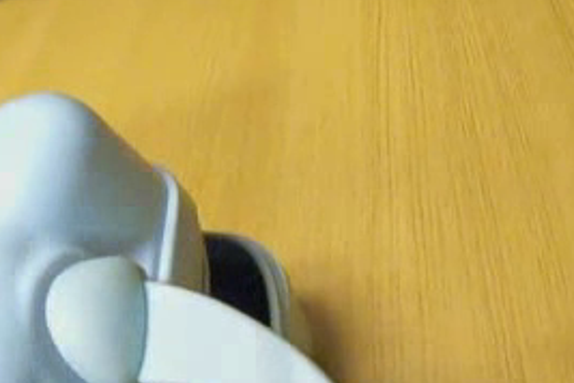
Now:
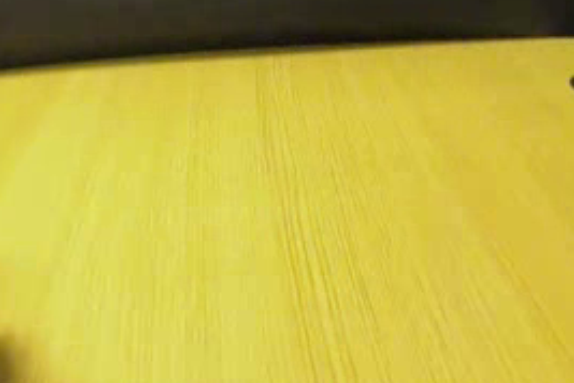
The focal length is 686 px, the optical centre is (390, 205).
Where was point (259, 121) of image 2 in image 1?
out of view
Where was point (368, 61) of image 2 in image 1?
out of view
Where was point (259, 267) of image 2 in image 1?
out of view
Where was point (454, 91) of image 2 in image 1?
out of view
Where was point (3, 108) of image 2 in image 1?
out of view
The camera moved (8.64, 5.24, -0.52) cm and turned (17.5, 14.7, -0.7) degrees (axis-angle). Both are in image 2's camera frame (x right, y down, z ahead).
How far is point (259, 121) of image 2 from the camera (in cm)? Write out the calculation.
In image 1: out of view, so can't triangulate
Depth ≈ 52.2 cm
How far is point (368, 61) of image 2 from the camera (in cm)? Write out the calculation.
In image 1: out of view, so can't triangulate
Depth ≈ 63.6 cm
